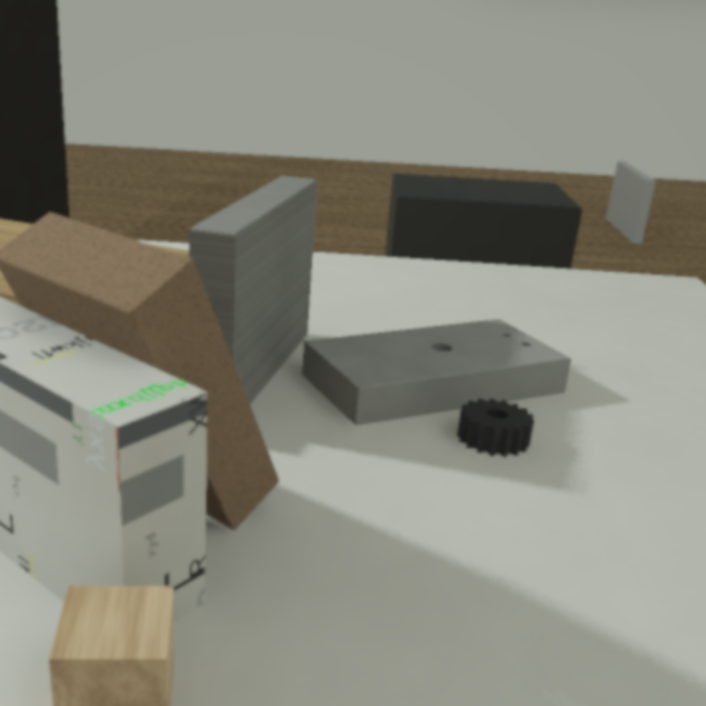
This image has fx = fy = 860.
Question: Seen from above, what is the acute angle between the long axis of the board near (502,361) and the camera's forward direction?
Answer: 61°

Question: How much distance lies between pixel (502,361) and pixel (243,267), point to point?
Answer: 5.6 inches

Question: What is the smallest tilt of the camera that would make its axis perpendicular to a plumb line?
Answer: 22°

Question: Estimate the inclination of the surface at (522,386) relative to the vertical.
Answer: 0°

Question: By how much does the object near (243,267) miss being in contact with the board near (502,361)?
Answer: 0.5 inches

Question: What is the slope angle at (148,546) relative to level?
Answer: 90°

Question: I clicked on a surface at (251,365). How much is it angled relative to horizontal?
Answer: 90°

